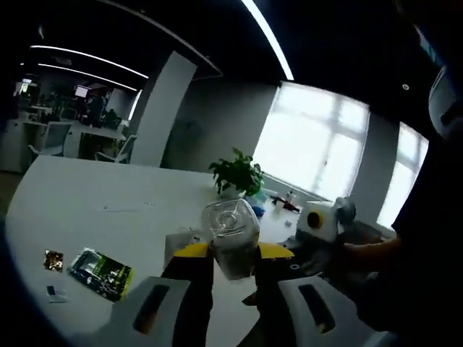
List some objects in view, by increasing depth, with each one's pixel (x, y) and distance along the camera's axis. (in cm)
green potted plant: [235, 177]; 105.1 cm
office chair: [123, 156]; 161.0 cm
office chair: [113, 123]; 270.2 cm

